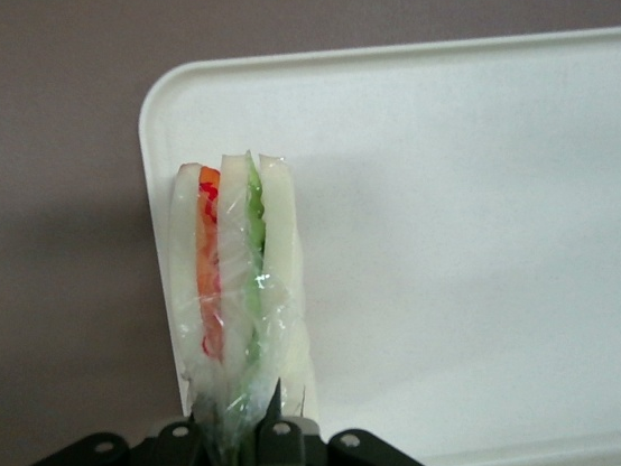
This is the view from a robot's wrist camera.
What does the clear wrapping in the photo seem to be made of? Thin clear plastic
camera to the spot at (x=153, y=310) distance pls
Give it in mm. About 248 millimetres.
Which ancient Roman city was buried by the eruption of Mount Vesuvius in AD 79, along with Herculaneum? Pompeii
Can you tell me which is farther away, the spot at (x=211, y=421) or the cream tray @ (x=476, y=175)? The cream tray @ (x=476, y=175).
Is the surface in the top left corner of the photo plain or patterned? Plain
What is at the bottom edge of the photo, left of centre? It is a black gripper with jointed fingers.
